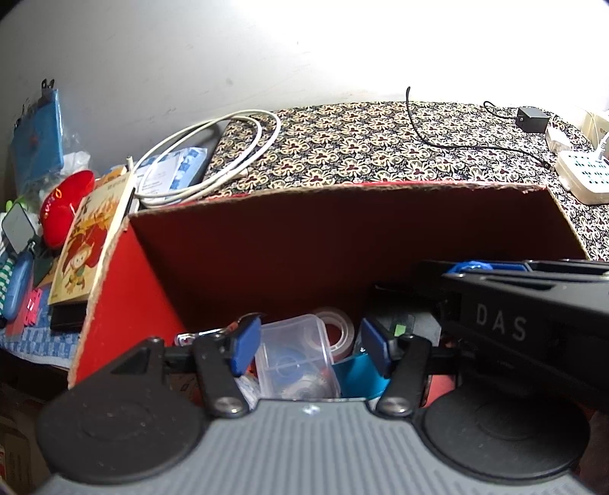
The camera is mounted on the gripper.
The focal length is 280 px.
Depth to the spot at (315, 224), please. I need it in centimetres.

Approximately 17 cm.

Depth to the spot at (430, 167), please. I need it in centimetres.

Approximately 34 cm.

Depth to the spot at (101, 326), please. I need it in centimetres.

Approximately 12 cm.

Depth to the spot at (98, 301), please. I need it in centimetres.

Approximately 12 cm.

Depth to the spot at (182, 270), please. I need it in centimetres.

Approximately 20 cm.

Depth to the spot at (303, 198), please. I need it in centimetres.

Approximately 15 cm.

